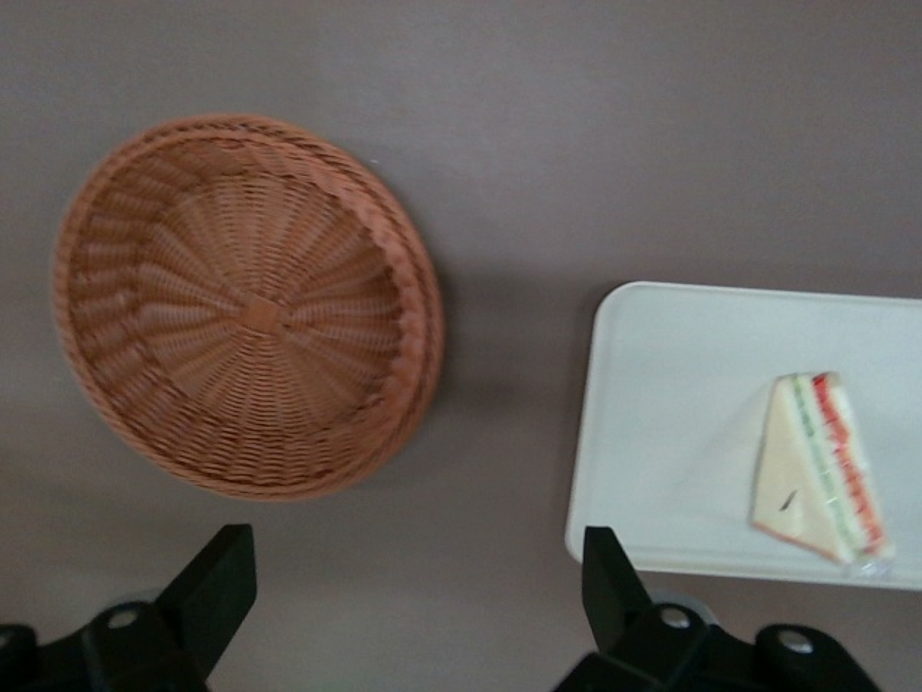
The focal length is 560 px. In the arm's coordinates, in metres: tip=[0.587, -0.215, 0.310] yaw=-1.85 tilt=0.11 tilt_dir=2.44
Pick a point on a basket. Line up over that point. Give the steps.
Basket: pixel (248, 309)
Where the gripper would land: (464, 318)
Error right in the picture ≈ -0.173 m
Error up in the picture ≈ 0.012 m
Picture right, in the arm's axes = (cos(yaw), sin(yaw)) = (cos(-1.85), sin(-1.85)) = (-0.276, -0.961)
Picture up, in the arm's axes = (-sin(yaw), cos(yaw)) = (0.961, -0.276)
Move = error right × picture right + error up × picture up = -0.173 × (-0.276, -0.961) + 0.012 × (0.961, -0.276) = (0.059, 0.163) m
New position = tip + move = (0.587, -0.215) + (0.059, 0.163) = (0.646, -0.052) m
Length of the move = √(0.059² + 0.163²) = 0.173 m
Lined up before moving (within 0.02 m)? 0.173 ≥ 0.02, so no
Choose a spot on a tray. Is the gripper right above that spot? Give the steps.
Tray: pixel (686, 364)
Where the gripper would land: (464, 318)
Error right in the picture ≈ 0.185 m
Error up in the picture ≈ -0.040 m
Picture right, in the arm's axes = (cos(yaw), sin(yaw)) = (cos(-1.85), sin(-1.85)) = (-0.276, -0.961)
Picture up, in the arm's axes = (-sin(yaw), cos(yaw)) = (0.961, -0.276)
Move = error right × picture right + error up × picture up = 0.185 × (-0.276, -0.961) + (-0.040) × (0.961, -0.276) = (-0.089, -0.167) m
New position = tip + move = (0.587, -0.215) + (-0.089, -0.167) = (0.498, -0.382) m
Length of the move = √((-0.089)² + (-0.167)²) = 0.189 m
Lined up (within 0.02 m)? 0.189 ≥ 0.02, so no
